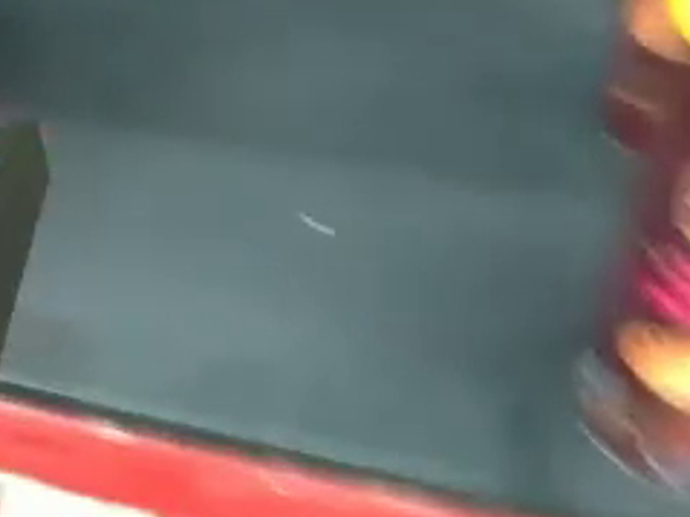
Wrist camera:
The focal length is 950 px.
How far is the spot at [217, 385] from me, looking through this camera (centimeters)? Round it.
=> 38 cm
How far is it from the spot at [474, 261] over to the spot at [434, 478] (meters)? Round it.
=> 0.09 m
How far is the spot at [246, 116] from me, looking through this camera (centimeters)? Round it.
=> 45 cm
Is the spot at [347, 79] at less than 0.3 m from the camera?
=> nope
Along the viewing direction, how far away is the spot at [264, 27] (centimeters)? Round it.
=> 48 cm
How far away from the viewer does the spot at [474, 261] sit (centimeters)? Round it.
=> 40 cm
